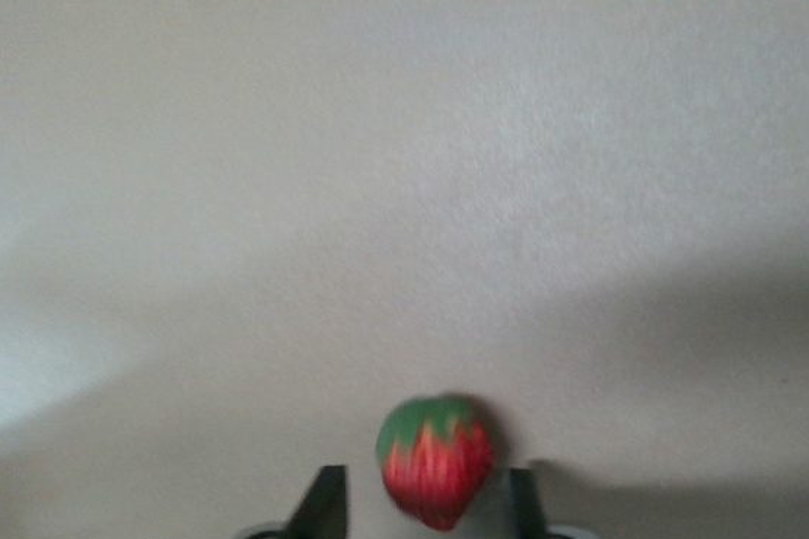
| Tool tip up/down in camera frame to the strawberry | up |
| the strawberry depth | 14.9 cm |
